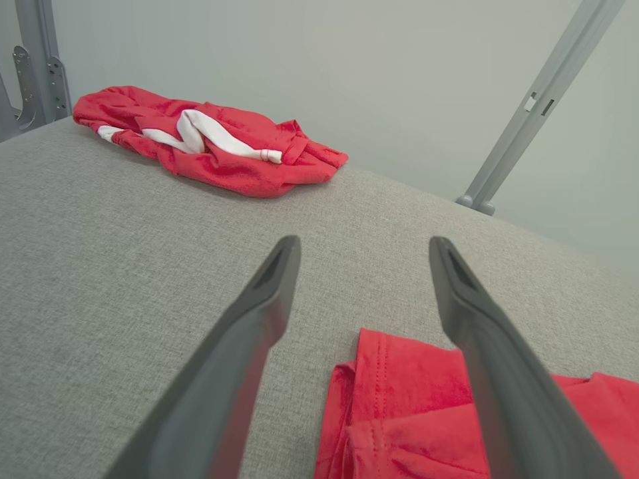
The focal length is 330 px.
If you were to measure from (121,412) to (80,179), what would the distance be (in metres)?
0.196

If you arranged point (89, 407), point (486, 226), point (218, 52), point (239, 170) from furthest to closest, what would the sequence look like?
point (218, 52)
point (486, 226)
point (239, 170)
point (89, 407)

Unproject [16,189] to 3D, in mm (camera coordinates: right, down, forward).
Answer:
(-222, -37, 251)

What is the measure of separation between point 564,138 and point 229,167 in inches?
25.57

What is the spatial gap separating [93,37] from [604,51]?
3.030ft

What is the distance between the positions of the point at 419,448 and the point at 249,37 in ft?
2.124

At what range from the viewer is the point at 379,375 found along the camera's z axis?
0.595 ft

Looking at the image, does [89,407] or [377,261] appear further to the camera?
[377,261]

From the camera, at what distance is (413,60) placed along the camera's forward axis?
0.546 meters

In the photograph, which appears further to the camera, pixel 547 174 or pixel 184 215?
pixel 547 174

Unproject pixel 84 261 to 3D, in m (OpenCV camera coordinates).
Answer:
(-0.148, 0.014, 0.218)

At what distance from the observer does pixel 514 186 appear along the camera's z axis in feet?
2.173

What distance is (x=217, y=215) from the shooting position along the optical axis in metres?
0.275

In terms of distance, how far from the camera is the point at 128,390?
0.172m

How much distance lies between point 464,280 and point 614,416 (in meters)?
0.224

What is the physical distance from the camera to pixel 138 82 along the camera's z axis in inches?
26.07

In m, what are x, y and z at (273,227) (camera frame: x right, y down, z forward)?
(-0.038, -0.010, 0.278)

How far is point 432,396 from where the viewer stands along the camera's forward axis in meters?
0.179

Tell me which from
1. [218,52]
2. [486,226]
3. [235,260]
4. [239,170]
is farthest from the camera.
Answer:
[218,52]

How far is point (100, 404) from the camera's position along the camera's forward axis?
0.165 meters

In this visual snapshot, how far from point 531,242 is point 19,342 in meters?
0.462

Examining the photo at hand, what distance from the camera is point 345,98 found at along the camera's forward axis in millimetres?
609

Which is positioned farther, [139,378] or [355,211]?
[355,211]
